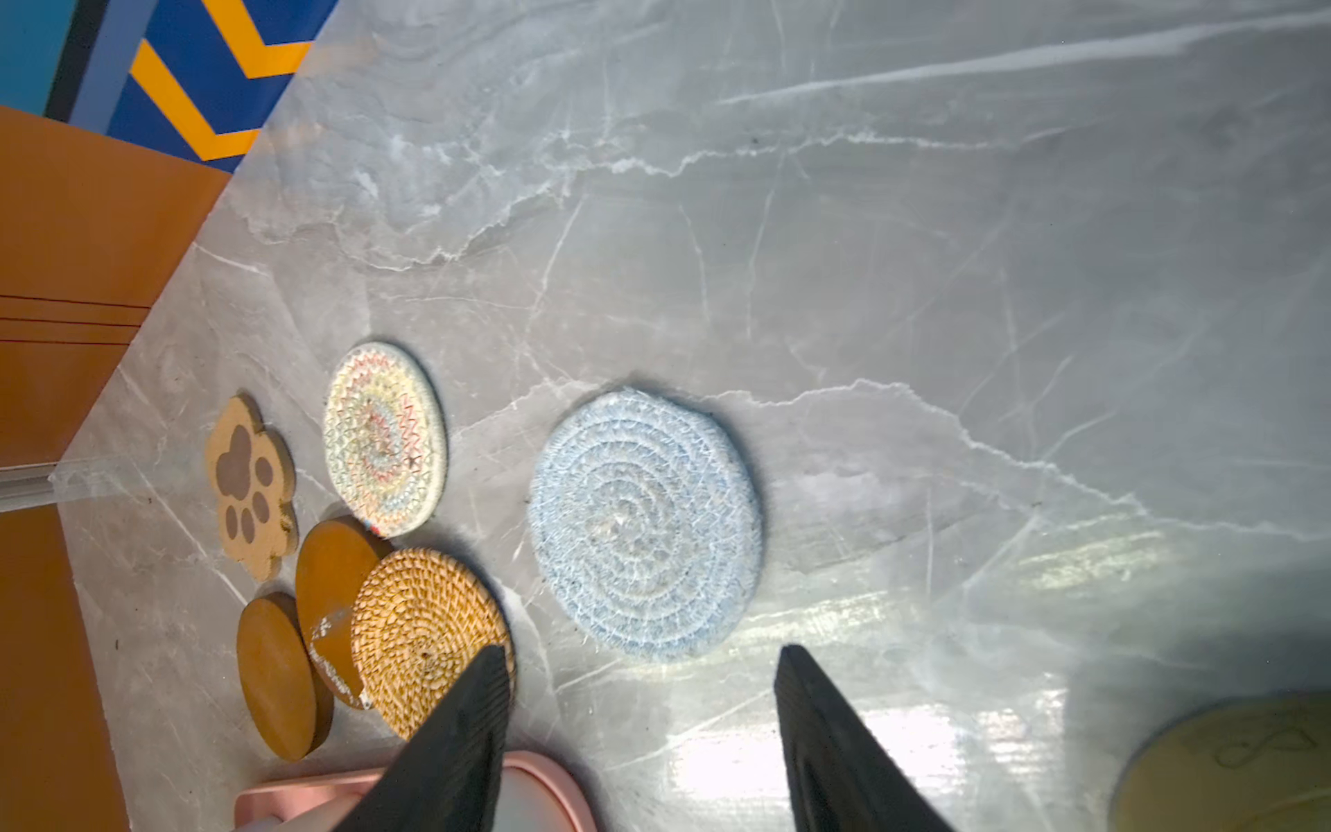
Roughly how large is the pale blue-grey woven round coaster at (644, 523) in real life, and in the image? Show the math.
Physical size ≈ 10.5 cm
Edge pixels: (601, 643), (691, 408)
Size in pixels = √((691 − 601)² + (643 − 408)²) = 252 px
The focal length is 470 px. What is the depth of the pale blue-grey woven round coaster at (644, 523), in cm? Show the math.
Depth = focal length × physical size ÷ size in pixels = 470 × 10.5 ÷ 252 = 19.6 cm
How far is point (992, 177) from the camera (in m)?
0.135
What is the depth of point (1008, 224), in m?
0.134
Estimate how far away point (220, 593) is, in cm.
39.1
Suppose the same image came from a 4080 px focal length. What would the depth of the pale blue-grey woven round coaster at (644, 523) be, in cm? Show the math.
Depth = focal length × physical size ÷ size in pixels = 4080 × 10.5 ÷ 252 = 170.0 cm
